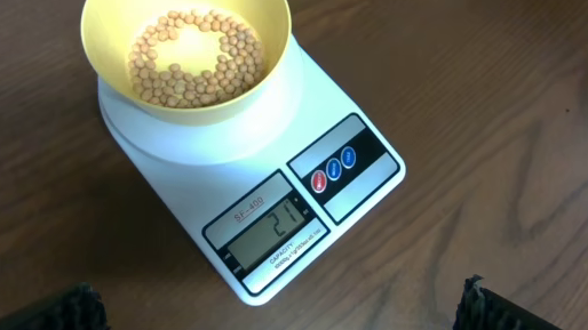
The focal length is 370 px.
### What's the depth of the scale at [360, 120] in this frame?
11.0 inches.

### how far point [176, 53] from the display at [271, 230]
5.3 inches.

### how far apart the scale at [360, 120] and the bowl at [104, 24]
7.1 inches.

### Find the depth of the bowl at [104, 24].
8.7 inches.

